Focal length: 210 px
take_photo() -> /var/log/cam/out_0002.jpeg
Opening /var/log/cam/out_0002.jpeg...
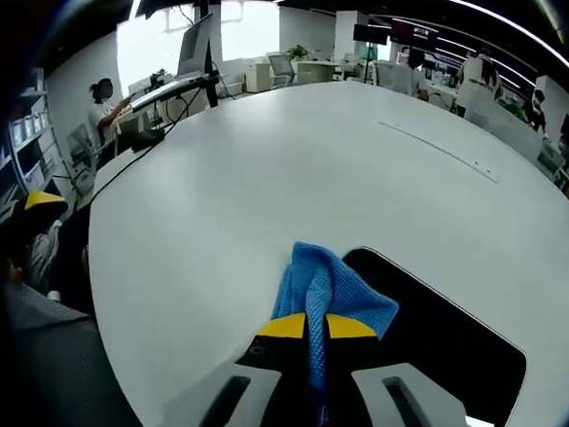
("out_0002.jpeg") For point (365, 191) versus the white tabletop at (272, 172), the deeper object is the white tabletop at (272, 172).
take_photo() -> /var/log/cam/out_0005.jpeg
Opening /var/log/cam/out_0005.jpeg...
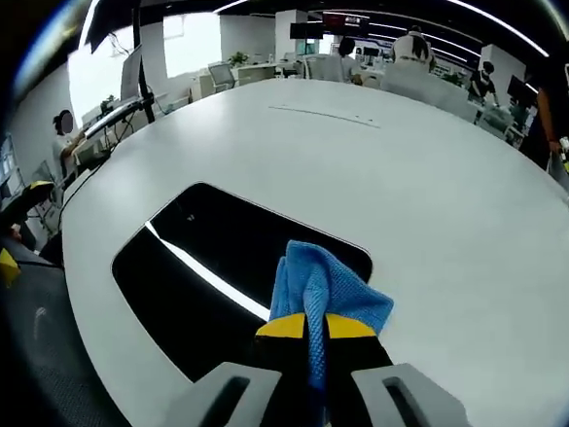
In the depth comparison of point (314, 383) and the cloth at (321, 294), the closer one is point (314, 383).
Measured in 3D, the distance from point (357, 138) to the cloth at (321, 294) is 29.8 cm.
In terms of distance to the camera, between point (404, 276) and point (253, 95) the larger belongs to point (253, 95).
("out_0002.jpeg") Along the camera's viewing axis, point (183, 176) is 27.1 cm out.
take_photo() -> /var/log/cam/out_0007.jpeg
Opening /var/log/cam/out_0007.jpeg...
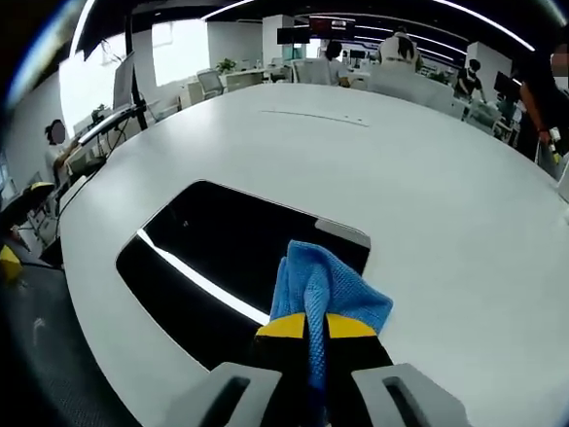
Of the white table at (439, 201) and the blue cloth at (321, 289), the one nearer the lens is the blue cloth.
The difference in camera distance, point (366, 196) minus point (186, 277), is 6.6 cm.
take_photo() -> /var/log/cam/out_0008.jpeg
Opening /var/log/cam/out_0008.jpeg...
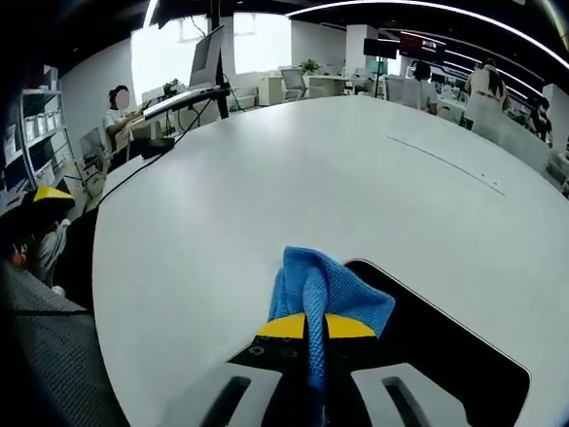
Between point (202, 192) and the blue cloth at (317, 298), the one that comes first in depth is the blue cloth at (317, 298).
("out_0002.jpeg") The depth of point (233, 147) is 32.0 cm.
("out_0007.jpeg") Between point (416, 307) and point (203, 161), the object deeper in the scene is point (203, 161).
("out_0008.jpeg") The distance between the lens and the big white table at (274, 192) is 24.6 cm.
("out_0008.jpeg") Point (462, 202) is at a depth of 20.5 cm.
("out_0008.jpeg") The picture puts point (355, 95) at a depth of 90.8 cm.
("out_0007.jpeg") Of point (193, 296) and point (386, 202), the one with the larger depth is point (386, 202).
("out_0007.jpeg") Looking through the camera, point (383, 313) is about 10.4 cm away.
